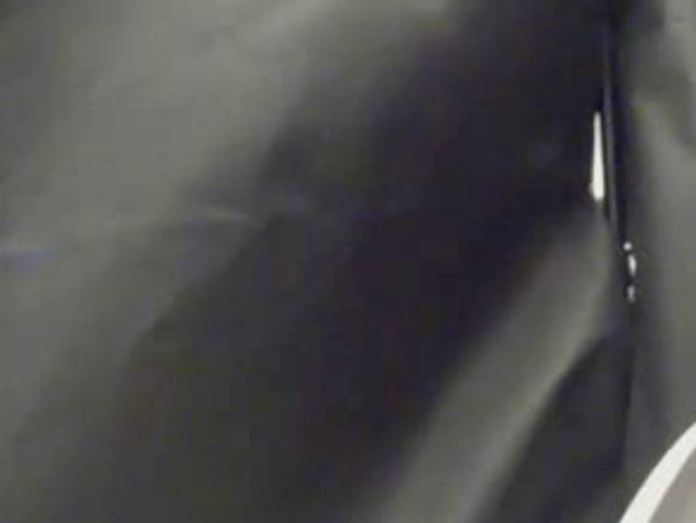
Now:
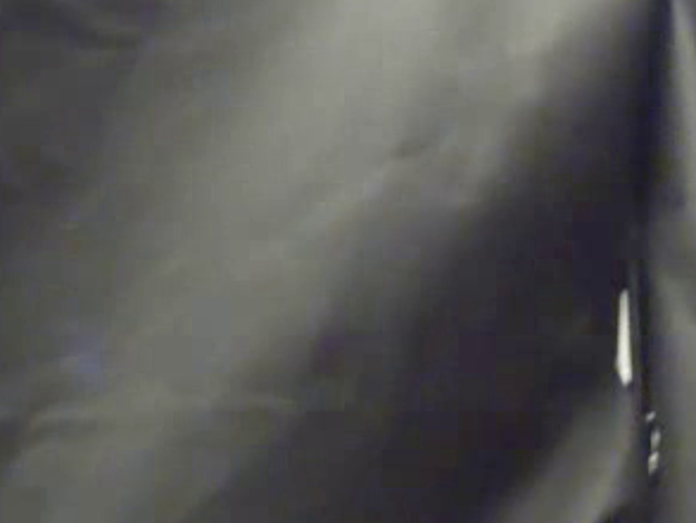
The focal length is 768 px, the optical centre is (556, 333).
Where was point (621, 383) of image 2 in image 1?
[596, 209]
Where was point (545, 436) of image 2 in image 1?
[519, 261]
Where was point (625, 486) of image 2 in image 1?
[605, 315]
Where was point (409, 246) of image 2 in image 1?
[373, 53]
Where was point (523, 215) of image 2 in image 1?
[494, 29]
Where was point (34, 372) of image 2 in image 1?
out of view
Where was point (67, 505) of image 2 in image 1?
out of view
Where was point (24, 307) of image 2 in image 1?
out of view
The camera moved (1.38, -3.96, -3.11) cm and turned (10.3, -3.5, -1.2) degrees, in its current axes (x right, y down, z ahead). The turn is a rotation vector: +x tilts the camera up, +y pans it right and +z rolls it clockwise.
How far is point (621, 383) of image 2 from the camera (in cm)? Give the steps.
Match in image 1: (596, 209)
Lens distortion: too large to triangulate
Estimated depth ≈ 51.4 cm
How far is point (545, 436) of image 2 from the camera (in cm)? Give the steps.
Match in image 1: (519, 261)
Lens distortion: too large to triangulate
Estimated depth ≈ 45.5 cm
